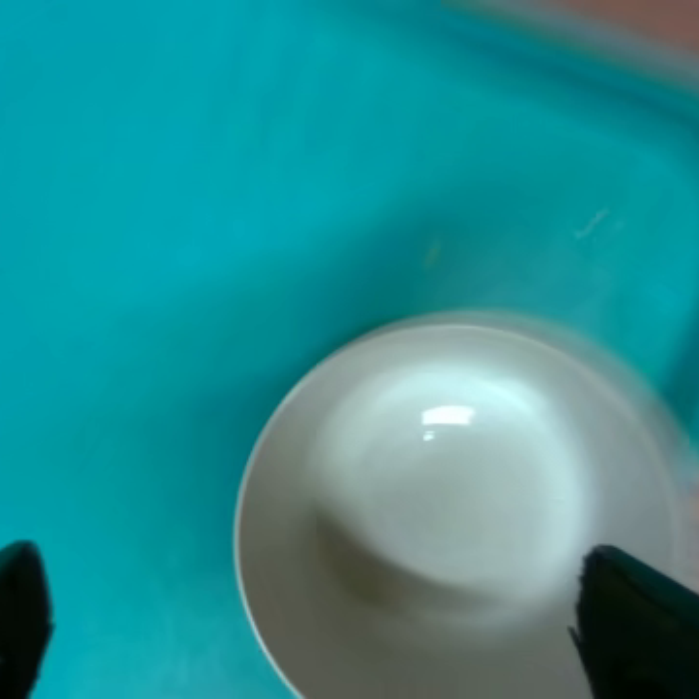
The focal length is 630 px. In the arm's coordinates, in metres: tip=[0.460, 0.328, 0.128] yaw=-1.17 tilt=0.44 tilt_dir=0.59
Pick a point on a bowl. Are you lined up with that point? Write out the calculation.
Bowl: at (459, 509)
Spot straight below the gripper: (342, 453)
Offset right in the image ≈ 0.039 m
Offset up in the image ≈ -0.019 m
Image right, in the arm's axes = (cos(yaw), sin(yaw)) = (cos(-1.17), sin(-1.17)) = (0.390, -0.921)
Image up, in the arm's axes = (-sin(yaw), cos(yaw)) = (0.921, 0.390)
Move = offset right × image right + offset up × image up = 0.039 × (0.390, -0.921) + (-0.019) × (0.921, 0.390) = (-0.002, -0.043) m
Target = tip + move = (0.460, 0.328) + (-0.002, -0.043) = (0.458, 0.285) m
Distance to move = √((-0.002)² + (-0.043)²) = 0.043 m
Lined up (within 0.02 m)? 0.043 ≥ 0.02, so no
